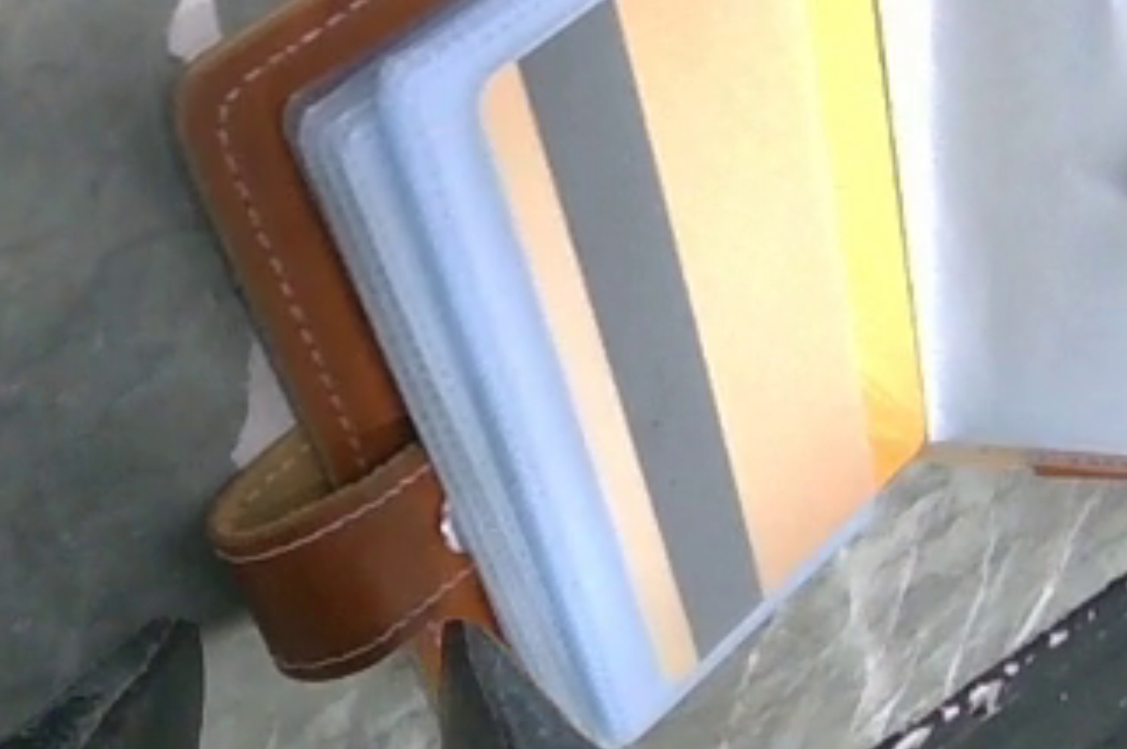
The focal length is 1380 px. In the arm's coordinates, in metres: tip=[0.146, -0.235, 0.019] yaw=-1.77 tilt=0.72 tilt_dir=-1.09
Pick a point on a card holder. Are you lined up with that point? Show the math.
Card holder: pixel (327, 530)
Going straight down, the gripper lands at: (371, 651)
Error right in the image ≈ -0.004 m
Error up in the image ≈ 0.016 m
Image right, in the arm's axes = (cos(yaw), sin(yaw)) = (cos(-1.77), sin(-1.77)) = (-0.198, -0.980)
Image up, in the arm's axes = (-sin(yaw), cos(yaw)) = (0.980, -0.198)
Move = error right · image right + error up · image up = -0.004 · (-0.198, -0.980) + 0.016 · (0.980, -0.198) = (0.016, 0.001) m
New position = tip + move = (0.146, -0.235) + (0.016, 0.001) = (0.162, -0.234) m
Distance to move = √(0.016² + 0.001²) = 0.016 m
Lined up (within 0.02 m)? 0.016 < 0.02, so yes
